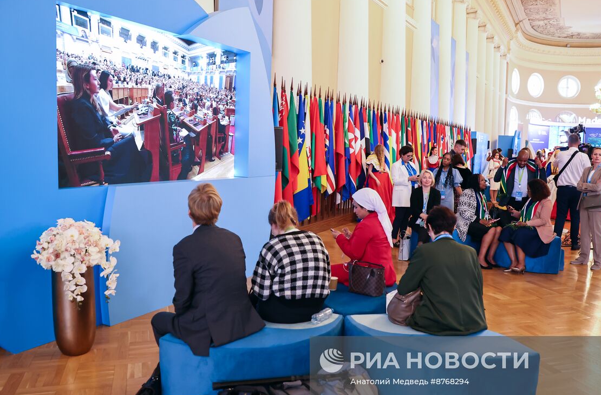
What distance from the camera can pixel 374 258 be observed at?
4134 millimetres

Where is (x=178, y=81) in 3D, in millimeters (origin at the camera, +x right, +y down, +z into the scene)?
(-1187, -1129, 5102)

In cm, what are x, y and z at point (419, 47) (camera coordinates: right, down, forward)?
(314, -395, 1368)

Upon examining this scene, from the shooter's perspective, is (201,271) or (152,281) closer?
(201,271)

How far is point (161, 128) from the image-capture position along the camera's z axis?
4.89 m

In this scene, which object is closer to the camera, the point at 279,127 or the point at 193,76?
the point at 193,76

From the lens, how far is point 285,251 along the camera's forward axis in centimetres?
303

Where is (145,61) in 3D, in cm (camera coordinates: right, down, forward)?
(-139, -121, 467)

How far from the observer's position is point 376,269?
150 inches

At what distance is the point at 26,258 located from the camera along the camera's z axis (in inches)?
147

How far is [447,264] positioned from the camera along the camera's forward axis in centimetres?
287

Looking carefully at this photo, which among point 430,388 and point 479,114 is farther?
point 479,114

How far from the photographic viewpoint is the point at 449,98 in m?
16.7

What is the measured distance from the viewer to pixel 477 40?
2007 cm

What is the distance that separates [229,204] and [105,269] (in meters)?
2.02

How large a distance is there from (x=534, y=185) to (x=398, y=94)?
6.10 meters

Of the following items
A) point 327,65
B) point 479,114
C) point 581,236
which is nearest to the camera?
point 581,236

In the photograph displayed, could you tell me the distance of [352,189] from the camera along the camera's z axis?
31.9 feet

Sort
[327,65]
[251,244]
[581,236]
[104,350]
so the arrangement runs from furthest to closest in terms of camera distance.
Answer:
1. [327,65]
2. [581,236]
3. [251,244]
4. [104,350]

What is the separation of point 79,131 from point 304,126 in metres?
4.40

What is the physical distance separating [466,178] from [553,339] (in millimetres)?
3095

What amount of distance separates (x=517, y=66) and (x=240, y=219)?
1077 inches

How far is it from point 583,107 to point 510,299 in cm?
2729
